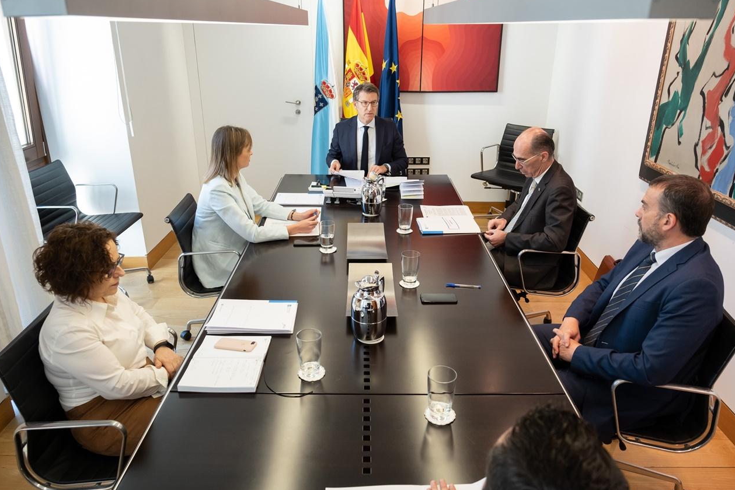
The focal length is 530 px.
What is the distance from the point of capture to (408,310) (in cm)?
203

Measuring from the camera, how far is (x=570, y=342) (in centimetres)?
214

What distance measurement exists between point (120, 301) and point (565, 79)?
175 inches

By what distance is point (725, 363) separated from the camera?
177cm

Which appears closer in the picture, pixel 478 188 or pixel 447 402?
pixel 447 402

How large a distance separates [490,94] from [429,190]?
7.16 feet

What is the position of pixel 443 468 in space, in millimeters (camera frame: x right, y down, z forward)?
(187, 550, 1298)

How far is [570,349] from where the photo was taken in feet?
6.93

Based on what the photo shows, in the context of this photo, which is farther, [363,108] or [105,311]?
[363,108]

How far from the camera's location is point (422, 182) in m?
3.73

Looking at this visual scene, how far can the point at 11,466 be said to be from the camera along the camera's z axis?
2359 mm

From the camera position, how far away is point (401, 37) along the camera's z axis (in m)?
5.15

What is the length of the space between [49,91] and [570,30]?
4.40 m

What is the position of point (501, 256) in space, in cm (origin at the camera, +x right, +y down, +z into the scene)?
(83, 7, 326)

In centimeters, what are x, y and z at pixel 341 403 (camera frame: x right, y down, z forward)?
(-8, 46, 151)

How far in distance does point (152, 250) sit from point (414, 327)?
3.25 meters

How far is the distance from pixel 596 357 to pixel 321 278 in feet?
3.71

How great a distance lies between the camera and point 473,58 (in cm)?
520

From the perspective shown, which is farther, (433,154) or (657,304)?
(433,154)

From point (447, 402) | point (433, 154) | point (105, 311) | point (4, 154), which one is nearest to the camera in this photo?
point (447, 402)

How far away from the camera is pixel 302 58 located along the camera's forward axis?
5223 mm

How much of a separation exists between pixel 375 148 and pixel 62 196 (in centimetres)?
229

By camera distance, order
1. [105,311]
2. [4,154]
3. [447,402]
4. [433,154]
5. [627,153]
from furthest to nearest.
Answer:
[433,154], [627,153], [4,154], [105,311], [447,402]
